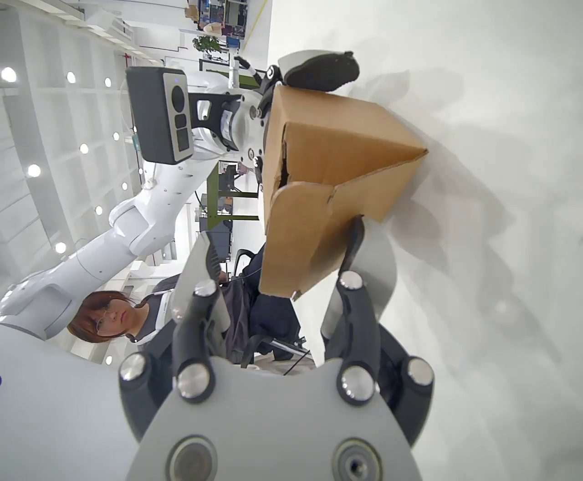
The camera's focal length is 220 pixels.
Q: distance between the spot at [333, 180] and the carton at [336, 150]? Answer in inches. Answer in a sentence.
A: My estimate is 0.6 inches.
Q: Depth of the carton at [336, 150] from the viewer? Answer in inches. Tell me briefly.
A: Estimated at 4.3 inches.
Q: distance the spot at [74, 364] and the spot at [283, 233]
Answer in inches. Tell me briefly.
A: Best guess: 17.8 inches.
Q: I need the actual distance from the spot at [70, 19] to the spot at [89, 194], not the on-screen one. Answer in inches. Tell me briefly.
A: 128.2 inches
Q: Distance from camera to the spot at [333, 180]: does it exceed 2 inches? Yes or no?
A: yes
Q: What's the camera's distance to the spot at [283, 233]? Answer in inches. Answer in a sentence.
A: It's 4.4 inches away.
Q: I wonder if the spot at [89, 194] is further away from the camera than the spot at [122, 145]. Yes or no?
A: no
